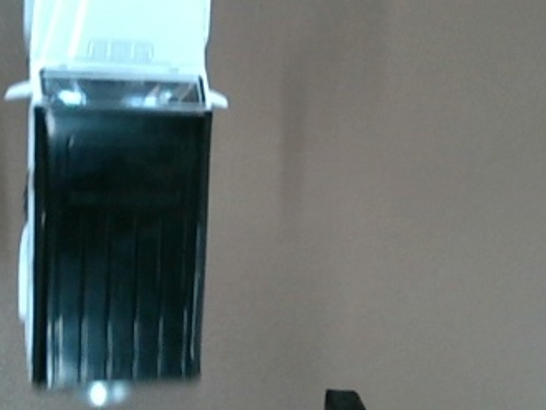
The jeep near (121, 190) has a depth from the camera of 0.14 m.
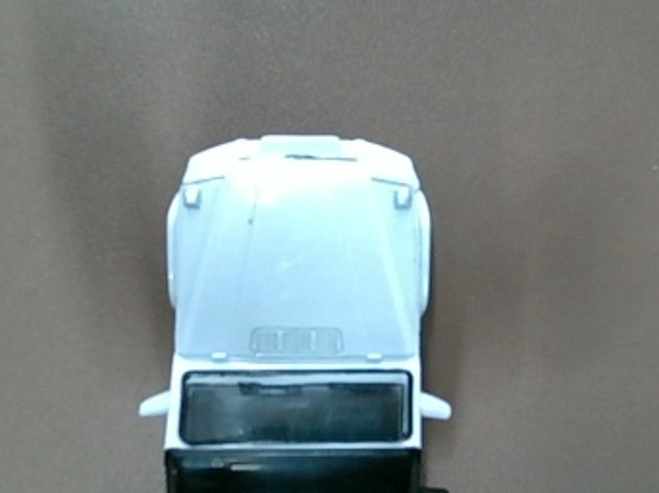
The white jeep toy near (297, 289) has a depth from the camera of 0.14 m.
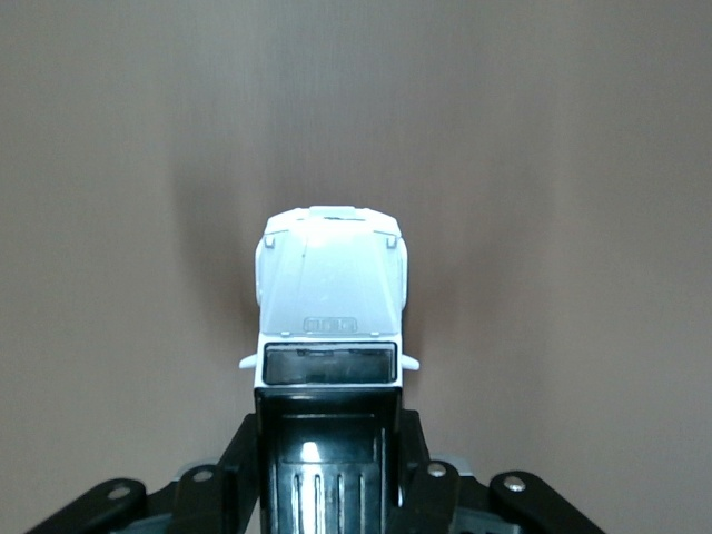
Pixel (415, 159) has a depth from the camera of 0.16 m.
